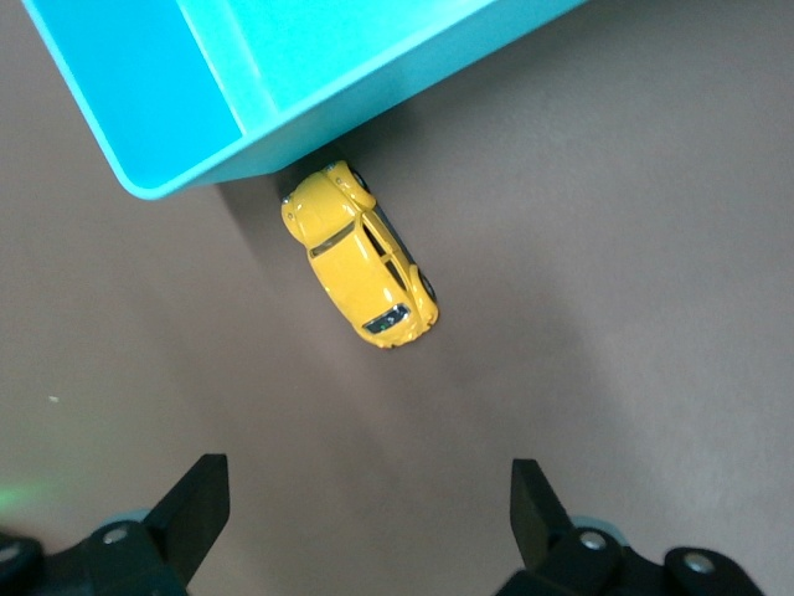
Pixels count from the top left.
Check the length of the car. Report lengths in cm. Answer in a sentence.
I'd say 10.5cm.
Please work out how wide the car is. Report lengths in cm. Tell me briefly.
Close to 4.8cm.
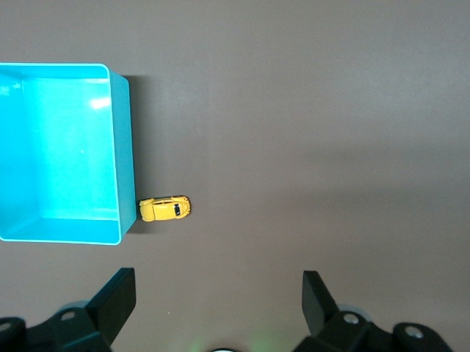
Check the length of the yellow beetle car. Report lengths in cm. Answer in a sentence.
I'd say 10.9cm.
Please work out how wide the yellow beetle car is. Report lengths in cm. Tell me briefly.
Close to 4.7cm.
